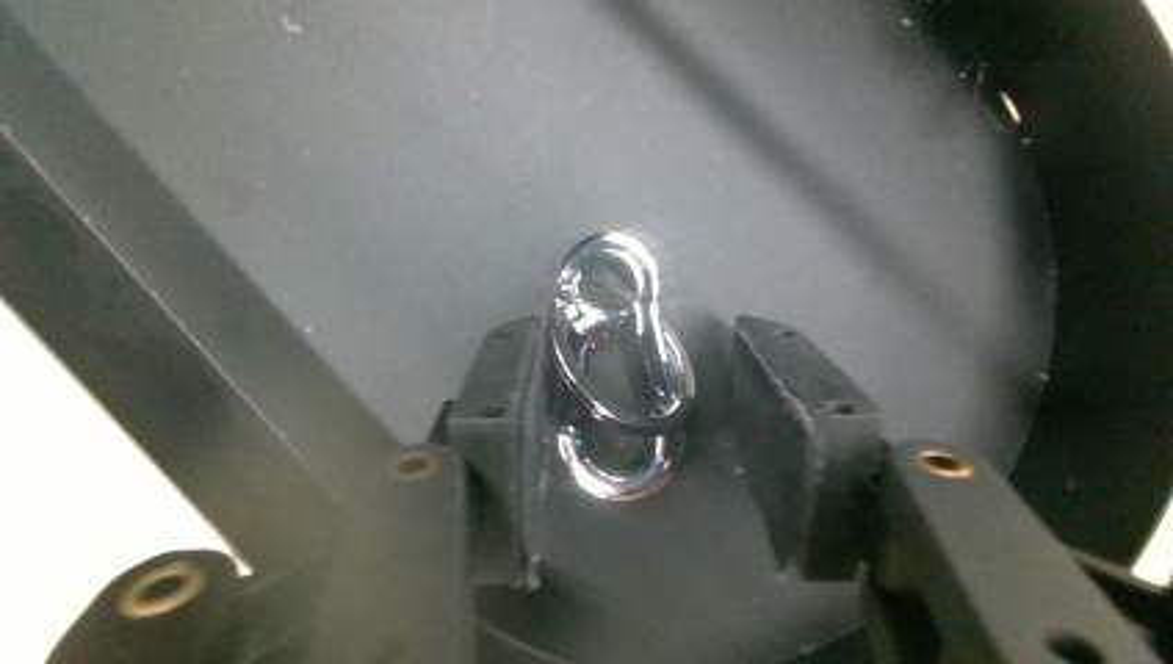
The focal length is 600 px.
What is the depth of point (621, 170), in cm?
11.6
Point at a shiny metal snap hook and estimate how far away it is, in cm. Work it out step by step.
Position in the image: (621, 435)
Opposite edges: (608, 233), (634, 498)
Span in pixels = sqrt((634 - 608)**2 + (498 - 233)**2) = 266 px
Actual span ~ 5.1 cm
Distance from the camera = focal length * actual span / span in pixels = 600 * 5.1 / 266 = 11.5 cm
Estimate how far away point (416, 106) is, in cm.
11.5
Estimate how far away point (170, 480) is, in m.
0.089
